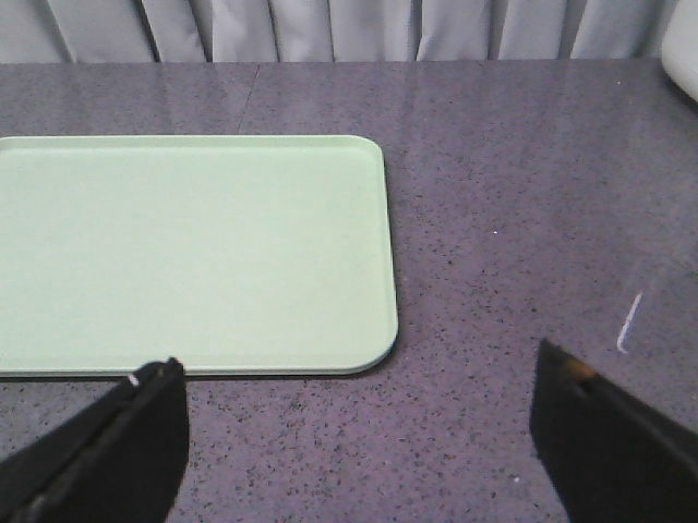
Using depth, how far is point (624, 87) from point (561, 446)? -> 0.612 meters.
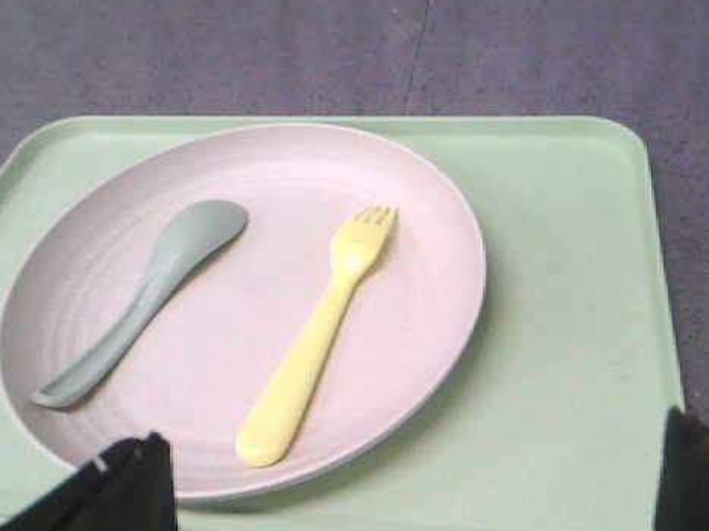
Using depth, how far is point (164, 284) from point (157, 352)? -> 0.036 meters.
